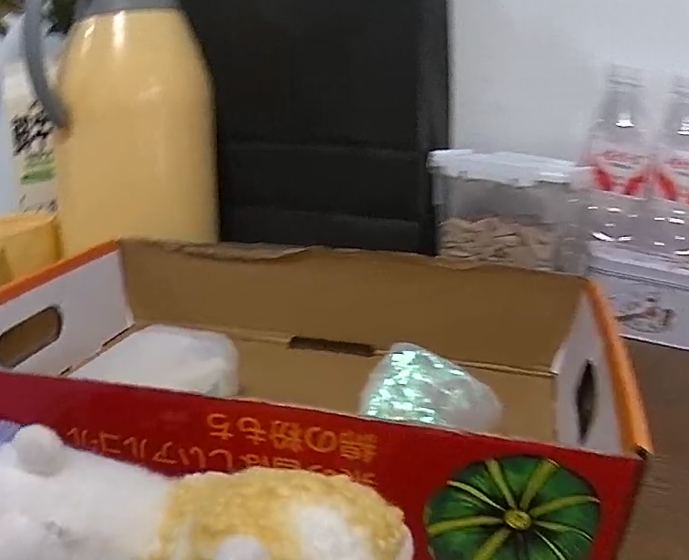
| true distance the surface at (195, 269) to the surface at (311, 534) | 37 cm |
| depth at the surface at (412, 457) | 21 cm |
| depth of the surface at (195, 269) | 46 cm |
